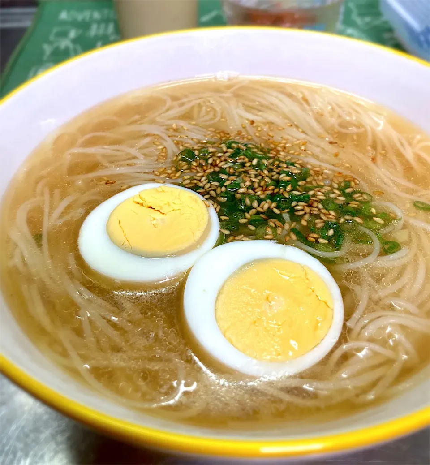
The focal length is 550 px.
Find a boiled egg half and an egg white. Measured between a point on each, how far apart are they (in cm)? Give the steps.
Boiled egg half: at (263, 307), depth: about 16.7 cm
Egg white: at (211, 286), depth: about 17.4 cm
Difference in the image plane: about 1.7 cm
Depth difference = 17.4 - 16.7 = 0.7 cm
Distance = sqrt(difference in the image plane^2 + depth difference^2) = sqrt(1.7^2 + 0.7^2) = 1.8 cm
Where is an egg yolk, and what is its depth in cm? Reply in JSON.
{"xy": [273, 309], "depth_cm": 16.7}
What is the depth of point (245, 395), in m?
0.163
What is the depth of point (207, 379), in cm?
16.6
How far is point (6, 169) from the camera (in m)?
0.216
